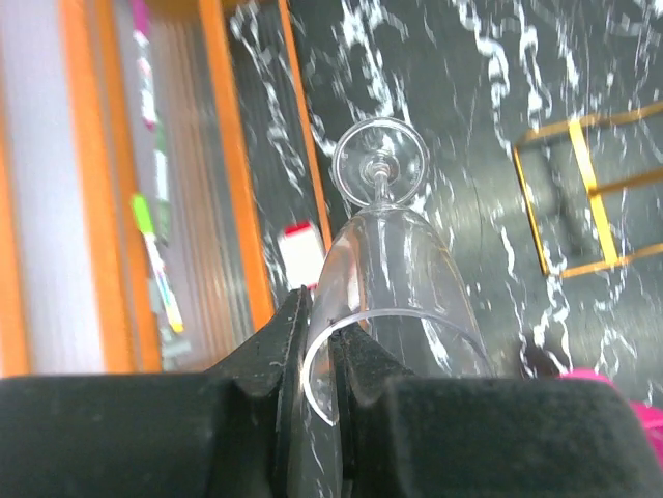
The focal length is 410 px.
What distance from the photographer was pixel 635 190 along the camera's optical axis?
441 mm

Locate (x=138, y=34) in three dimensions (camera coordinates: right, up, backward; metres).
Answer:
(-0.191, 0.224, -0.414)

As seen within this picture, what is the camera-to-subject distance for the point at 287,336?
0.102m

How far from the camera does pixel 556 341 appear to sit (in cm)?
45.6

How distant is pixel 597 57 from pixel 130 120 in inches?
20.39

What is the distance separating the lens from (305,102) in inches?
20.60

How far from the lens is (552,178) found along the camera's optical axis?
18.12 inches

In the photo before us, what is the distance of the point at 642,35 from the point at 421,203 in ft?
0.979

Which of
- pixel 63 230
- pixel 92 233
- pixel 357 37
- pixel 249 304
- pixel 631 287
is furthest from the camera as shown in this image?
pixel 357 37

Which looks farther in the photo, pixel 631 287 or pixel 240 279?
pixel 631 287

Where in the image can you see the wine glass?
(388,259)

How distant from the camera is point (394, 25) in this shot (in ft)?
1.660

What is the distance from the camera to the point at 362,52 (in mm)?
514

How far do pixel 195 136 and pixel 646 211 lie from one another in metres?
0.490

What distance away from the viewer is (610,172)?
0.447 m

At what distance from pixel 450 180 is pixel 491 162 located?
0.051m

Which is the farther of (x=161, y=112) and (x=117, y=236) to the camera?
(x=161, y=112)

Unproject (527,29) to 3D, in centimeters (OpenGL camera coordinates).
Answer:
(23.9, 26.0, -47.0)
